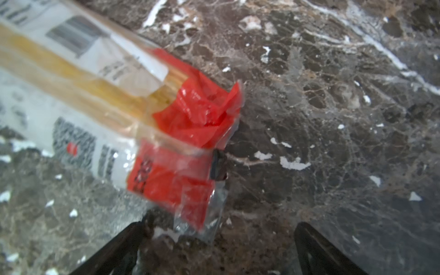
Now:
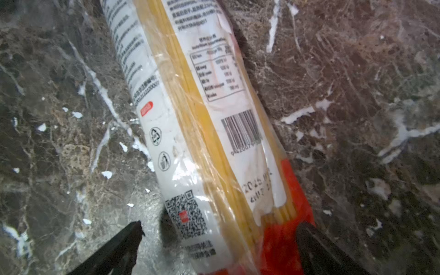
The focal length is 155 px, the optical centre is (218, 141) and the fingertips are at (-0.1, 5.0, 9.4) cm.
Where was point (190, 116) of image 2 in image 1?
[8, 52]
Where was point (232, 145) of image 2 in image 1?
[73, 50]
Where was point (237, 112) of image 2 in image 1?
[63, 21]
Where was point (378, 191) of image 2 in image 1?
[252, 26]
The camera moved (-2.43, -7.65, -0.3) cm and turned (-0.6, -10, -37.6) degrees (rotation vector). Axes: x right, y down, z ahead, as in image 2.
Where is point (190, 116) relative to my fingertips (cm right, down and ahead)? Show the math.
In image 1: (8, 52)
Lens distortion: small
Corrected for the turn = (8, 52) rotated by (0.6, 10, 37.6) degrees = (146, -23)
Shift in y = -23 - 116 = -139 px
Pixels from centre = -23 - 141 = -164 px
Depth = (focal length × move down - pixels from centre × move ahead) / shift = (155 × (-7.65) - (-164) × (-0.3)) / (-139) = (-1185.75 - 49.2) / (-139) = -1234.95 / (-139) = 8.9 cm
Right of the camera = (x - centre x) × depth / focal length = (190 - 218) × 8.9 / 155 = -1.6 cm
Down from the camera = (y - centre y) × depth / focal length = (116 - 141) × 8.9 / 155 = -1.4 cm
From the fingertips = (right, down, depth) - fingertips = (-1.6, -1.4, 8.9) - (-0.1, 5.0, 9.4) = (-1.5, -6.4, -0.5) cm
Between the fingers? no
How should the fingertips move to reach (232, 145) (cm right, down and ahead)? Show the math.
In image 1: (73, 50)
Lens distortion: small
Corrected for the turn = (73, 50) rotated by (0.6, 10, 37.6) degrees = (189, 1)
Shift in y = 1 - 145 = -144 px
Pixels from centre = 1 - 141 = -140 px
Depth = (focal length × move down - pixels from centre × move ahead) / shift = (155 × (-7.65) - (-140) × (-0.3)) / (-144) = (-1185.75 - 42) / (-144) = -1227.75 / (-144) = 8.5 cm
Right of the camera = (x - centre x) × depth / focal length = (232 - 218) × 8.5 / 155 = 0.8 cm
Down from the camera = (y - centre y) × depth / focal length = (145 - 141) × 8.5 / 155 = 0.2 cm
From the fingertips = (right, down, depth) - fingertips = (0.8, 0.2, 8.5) - (-0.1, 5.0, 9.4) = (0.9, -4.8, -0.9) cm
Between the fingers? no
